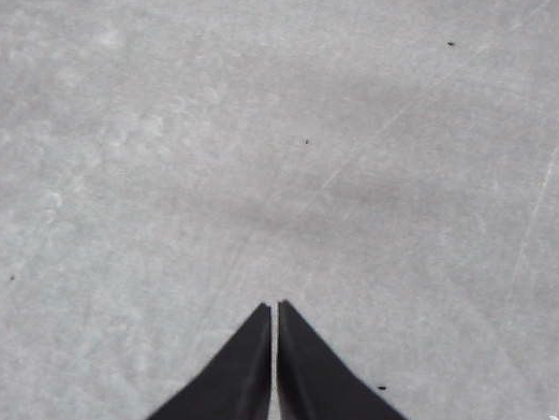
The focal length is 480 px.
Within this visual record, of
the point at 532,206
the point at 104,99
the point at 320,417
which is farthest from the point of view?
the point at 104,99

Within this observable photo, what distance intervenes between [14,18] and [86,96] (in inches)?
3.61

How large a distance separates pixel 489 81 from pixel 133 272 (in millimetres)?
283

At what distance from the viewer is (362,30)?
0.364m

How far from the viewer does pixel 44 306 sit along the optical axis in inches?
12.49

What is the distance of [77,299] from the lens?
31.8 cm

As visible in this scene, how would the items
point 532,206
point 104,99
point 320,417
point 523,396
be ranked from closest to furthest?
point 320,417 < point 523,396 < point 532,206 < point 104,99

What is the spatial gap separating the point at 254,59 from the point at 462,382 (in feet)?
0.853

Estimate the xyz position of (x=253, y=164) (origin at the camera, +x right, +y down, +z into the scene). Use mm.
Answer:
(-18, -32, 339)

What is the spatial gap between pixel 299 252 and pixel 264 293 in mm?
35

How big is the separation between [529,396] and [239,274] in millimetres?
191

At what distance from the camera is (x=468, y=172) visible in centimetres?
33.4

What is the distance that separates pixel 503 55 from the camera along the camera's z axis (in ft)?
1.167

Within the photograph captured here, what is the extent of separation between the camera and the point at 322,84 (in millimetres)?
353

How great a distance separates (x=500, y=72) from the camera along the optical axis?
0.352 meters

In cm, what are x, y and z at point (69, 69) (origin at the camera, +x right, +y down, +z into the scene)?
(-15.7, -10.5, 36.1)

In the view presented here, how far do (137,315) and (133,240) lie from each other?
0.050 m

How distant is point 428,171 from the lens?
0.335m

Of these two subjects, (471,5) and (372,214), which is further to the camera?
(471,5)

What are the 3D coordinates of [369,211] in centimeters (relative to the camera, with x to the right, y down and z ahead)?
(6.1, 0.1, 32.9)

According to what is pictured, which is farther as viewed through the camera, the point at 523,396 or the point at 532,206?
the point at 532,206

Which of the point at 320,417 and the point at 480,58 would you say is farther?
the point at 480,58

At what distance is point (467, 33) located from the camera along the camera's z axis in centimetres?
36.1
